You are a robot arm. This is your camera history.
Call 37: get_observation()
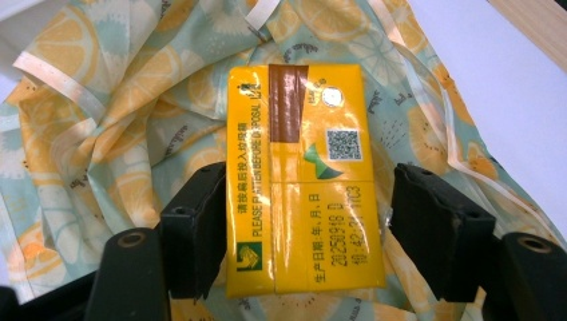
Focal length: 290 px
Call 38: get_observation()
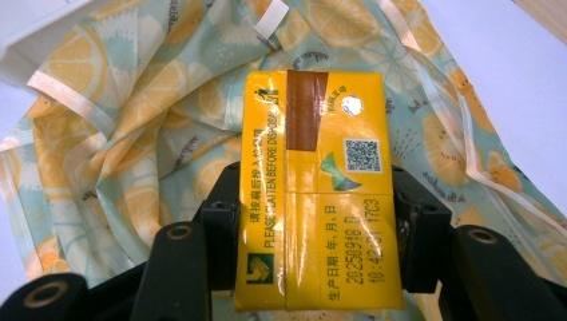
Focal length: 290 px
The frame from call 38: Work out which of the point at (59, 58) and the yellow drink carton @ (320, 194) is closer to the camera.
The yellow drink carton @ (320, 194).
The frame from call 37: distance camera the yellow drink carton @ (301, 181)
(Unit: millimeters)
84 millimetres.
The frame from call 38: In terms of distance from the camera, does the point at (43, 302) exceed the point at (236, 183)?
No.
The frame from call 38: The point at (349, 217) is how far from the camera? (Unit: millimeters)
79 millimetres.
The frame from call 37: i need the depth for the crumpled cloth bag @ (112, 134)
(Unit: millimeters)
135 millimetres.
